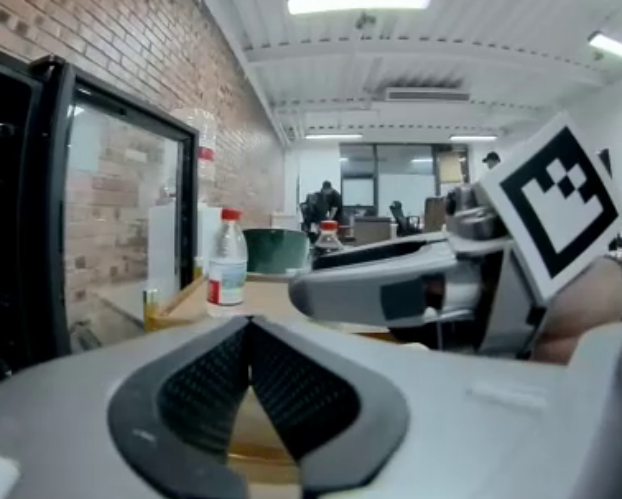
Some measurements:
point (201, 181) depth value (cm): 97.9
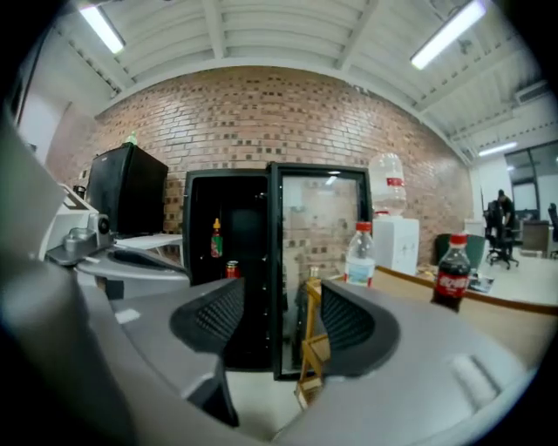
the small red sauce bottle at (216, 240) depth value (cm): 55.5
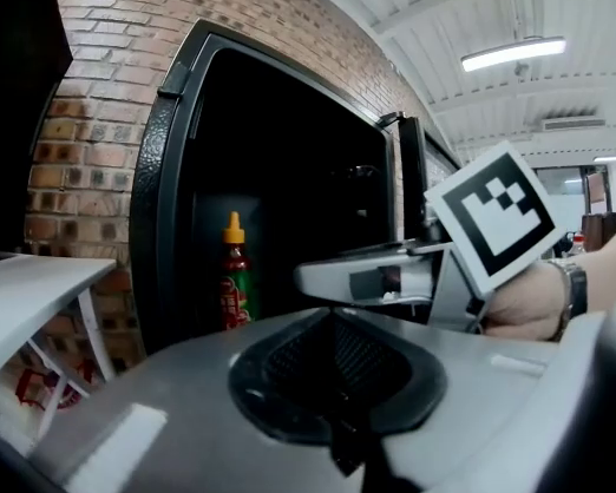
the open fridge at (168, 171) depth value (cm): 11.1
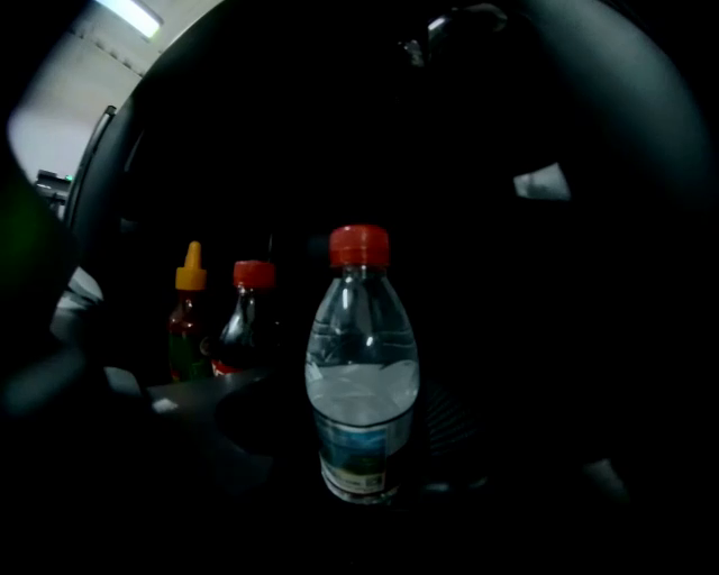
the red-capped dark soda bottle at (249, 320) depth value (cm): 9.3
